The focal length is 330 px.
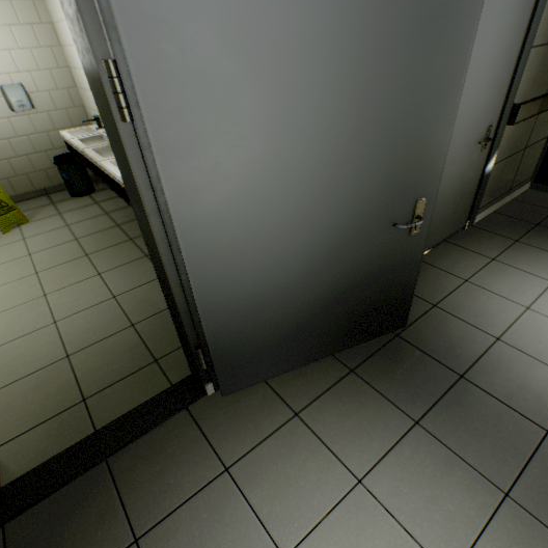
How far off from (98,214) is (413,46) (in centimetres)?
445

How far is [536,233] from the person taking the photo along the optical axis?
349 centimetres

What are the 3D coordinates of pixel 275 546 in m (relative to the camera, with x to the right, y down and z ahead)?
(0.01, 1.25, 1.47)

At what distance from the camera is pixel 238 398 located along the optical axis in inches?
83.7

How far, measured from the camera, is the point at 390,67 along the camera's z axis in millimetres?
1403

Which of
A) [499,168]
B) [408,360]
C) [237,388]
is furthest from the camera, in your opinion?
[499,168]

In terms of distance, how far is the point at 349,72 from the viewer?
135 centimetres

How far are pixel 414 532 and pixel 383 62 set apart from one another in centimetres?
206

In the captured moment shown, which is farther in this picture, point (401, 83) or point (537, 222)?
point (537, 222)

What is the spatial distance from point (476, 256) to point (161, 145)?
3.12 metres

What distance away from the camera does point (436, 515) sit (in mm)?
1516

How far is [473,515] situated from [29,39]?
6.74 metres

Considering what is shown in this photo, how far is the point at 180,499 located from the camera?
1.66m

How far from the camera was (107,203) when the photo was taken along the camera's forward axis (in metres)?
4.96

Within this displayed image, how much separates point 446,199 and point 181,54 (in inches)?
108

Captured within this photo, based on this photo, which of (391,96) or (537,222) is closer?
(391,96)

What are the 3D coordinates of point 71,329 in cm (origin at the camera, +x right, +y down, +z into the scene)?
(-169, 47, 278)

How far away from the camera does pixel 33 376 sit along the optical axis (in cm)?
240

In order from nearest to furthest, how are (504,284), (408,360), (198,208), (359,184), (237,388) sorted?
1. (198,208)
2. (359,184)
3. (237,388)
4. (408,360)
5. (504,284)

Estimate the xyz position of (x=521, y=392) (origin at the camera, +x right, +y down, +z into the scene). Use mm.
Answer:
(1539, 742, 1999)

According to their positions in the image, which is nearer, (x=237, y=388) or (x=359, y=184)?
(x=359, y=184)

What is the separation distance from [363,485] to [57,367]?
7.34ft

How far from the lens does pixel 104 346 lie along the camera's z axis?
2.60m
